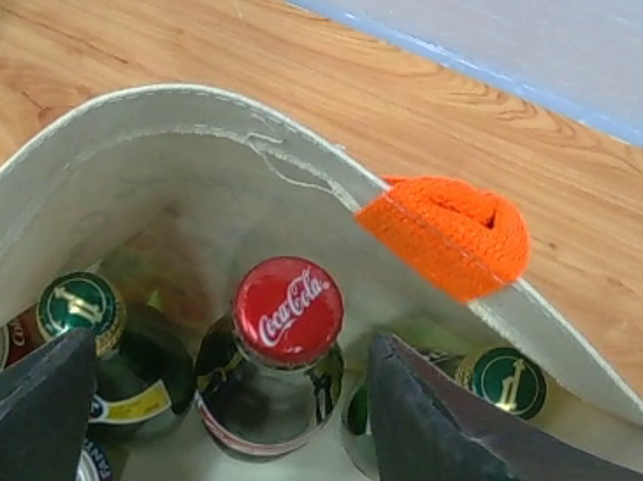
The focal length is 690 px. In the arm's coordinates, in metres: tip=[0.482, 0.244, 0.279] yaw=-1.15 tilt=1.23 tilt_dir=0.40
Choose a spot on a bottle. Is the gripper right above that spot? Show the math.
Bottle: at (269, 367)
Going straight down, the gripper lands at: (228, 413)
Error right in the image ≈ 0.011 m
Error up in the image ≈ 0.002 m
Image right, in the arm's axes = (cos(yaw), sin(yaw)) = (cos(-1.15), sin(-1.15)) = (0.408, -0.913)
Image up, in the arm's axes = (-sin(yaw), cos(yaw)) = (0.913, 0.408)
Move = error right · image right + error up · image up = 0.011 · (0.408, -0.913) + 0.002 · (0.913, 0.408) = (0.006, -0.009) m
New position = tip + move = (0.482, 0.244) + (0.006, -0.009) = (0.488, 0.235) m
Distance to move = √(0.006² + (-0.009)²) = 0.011 m
Lined up (within 0.02 m)? 0.011 < 0.02, so yes
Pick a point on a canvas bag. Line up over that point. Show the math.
Canvas bag: at (164, 185)
Going straight down, the gripper lands at: (228, 413)
Error right in the image ≈ -0.026 m
Error up in the image ≈ 0.085 m
Image right, in the arm's axes = (cos(yaw), sin(yaw)) = (cos(-1.15), sin(-1.15)) = (0.408, -0.913)
Image up, in the arm's axes = (-sin(yaw), cos(yaw)) = (0.913, 0.408)
Move = error right · image right + error up · image up = -0.026 · (0.408, -0.913) + 0.085 · (0.913, 0.408) = (0.067, 0.058) m
New position = tip + move = (0.482, 0.244) + (0.067, 0.058) = (0.549, 0.302) m
Distance to move = √(0.067² + 0.058²) = 0.089 m
Already lined up (within 0.02 m)? 0.089 ≥ 0.02, so no
